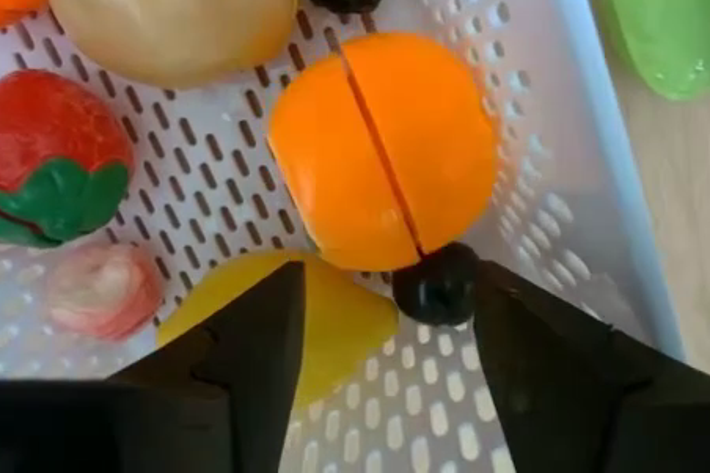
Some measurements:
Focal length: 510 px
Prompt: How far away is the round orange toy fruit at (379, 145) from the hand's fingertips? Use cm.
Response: 3.1 cm

